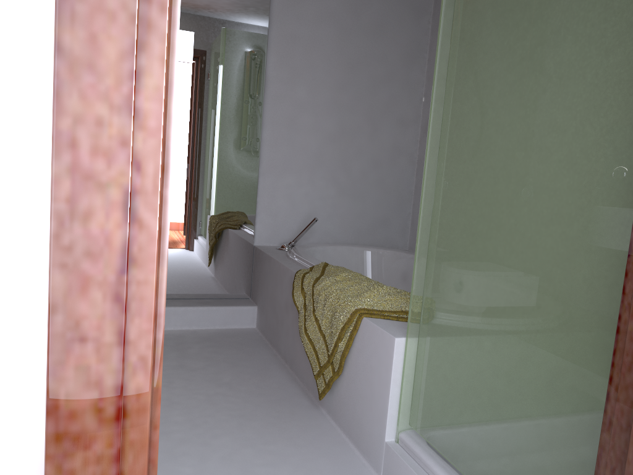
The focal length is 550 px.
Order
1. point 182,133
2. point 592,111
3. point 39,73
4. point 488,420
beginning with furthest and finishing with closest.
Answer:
1. point 182,133
2. point 488,420
3. point 592,111
4. point 39,73

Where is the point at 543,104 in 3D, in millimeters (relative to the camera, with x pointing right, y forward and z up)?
(489, 1183, 287)

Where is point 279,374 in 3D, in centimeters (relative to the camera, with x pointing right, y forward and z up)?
(-17, 247, -62)

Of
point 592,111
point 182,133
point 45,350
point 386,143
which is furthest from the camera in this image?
point 386,143

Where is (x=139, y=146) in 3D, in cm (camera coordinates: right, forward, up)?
(-14, 43, 7)

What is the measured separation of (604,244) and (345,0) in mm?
2668

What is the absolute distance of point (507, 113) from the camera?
129 cm

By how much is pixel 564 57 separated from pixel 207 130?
7.36 ft

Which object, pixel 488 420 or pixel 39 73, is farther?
pixel 488 420

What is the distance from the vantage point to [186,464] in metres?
1.68

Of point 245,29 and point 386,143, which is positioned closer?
point 245,29

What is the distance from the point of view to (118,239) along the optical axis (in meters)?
0.44

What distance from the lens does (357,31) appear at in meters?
3.30

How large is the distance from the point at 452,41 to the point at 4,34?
4.26 feet

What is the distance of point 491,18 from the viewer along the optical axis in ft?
4.45

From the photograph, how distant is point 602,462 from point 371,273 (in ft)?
7.97

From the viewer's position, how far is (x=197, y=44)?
9.77 ft

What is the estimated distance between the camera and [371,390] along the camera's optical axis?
1761 millimetres

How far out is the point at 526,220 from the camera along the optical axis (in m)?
1.22

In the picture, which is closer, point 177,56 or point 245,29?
point 177,56

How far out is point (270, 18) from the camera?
3.11 metres

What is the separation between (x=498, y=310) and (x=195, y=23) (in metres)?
2.39

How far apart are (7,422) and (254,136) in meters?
2.78
